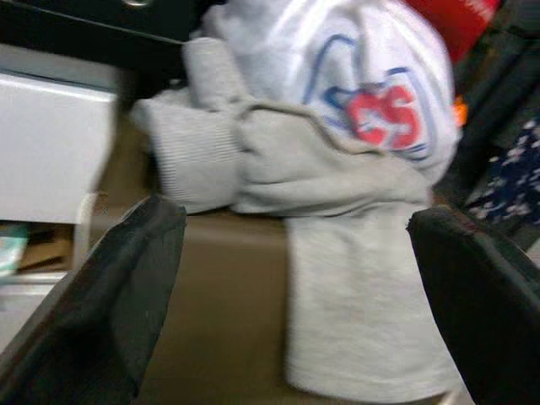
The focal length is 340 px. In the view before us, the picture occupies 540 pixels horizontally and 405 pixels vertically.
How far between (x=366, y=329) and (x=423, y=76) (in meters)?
0.28

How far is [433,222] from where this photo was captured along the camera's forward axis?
90 millimetres

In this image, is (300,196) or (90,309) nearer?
(90,309)

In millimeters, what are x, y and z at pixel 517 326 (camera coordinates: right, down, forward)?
(44, 22, 61)

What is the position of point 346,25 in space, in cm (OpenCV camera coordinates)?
(7.4, -16.6, 32.1)

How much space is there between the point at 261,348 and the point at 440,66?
35.5cm

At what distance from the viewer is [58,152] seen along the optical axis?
32.2 cm

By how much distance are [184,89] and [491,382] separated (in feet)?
0.87

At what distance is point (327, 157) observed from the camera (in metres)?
0.27

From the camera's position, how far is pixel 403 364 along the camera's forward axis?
24.5 centimetres

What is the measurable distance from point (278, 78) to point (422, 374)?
271 millimetres

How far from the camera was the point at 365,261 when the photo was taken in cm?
24.7

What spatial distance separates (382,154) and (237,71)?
0.16 m

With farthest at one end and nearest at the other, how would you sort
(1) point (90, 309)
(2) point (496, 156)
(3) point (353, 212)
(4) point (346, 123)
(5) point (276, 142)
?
(2) point (496, 156), (4) point (346, 123), (3) point (353, 212), (5) point (276, 142), (1) point (90, 309)

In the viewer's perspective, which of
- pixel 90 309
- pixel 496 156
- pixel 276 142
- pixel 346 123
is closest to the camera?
pixel 90 309

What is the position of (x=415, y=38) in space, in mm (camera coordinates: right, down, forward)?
(165, -183, 381)

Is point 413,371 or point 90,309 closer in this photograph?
point 90,309

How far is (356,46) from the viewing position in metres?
0.32

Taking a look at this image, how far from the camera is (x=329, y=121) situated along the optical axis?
1.072 ft

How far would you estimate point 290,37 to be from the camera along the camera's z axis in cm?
31.5

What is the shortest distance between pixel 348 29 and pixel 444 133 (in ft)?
0.53

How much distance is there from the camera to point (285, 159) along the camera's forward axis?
231 mm
